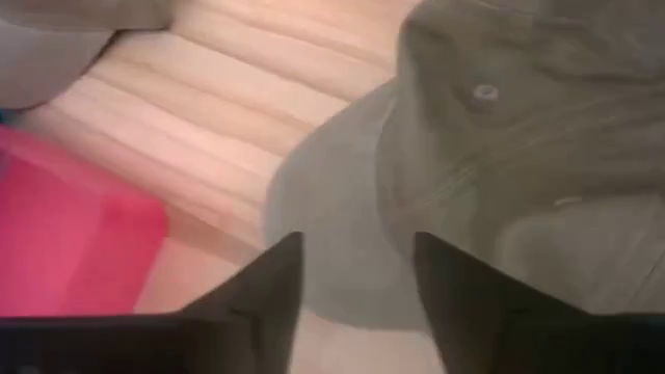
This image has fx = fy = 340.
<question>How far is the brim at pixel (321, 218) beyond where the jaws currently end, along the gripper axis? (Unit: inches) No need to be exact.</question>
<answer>4 inches along the approach axis.</answer>
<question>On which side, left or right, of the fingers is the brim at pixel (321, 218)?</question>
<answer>Going by the photo, left.</answer>
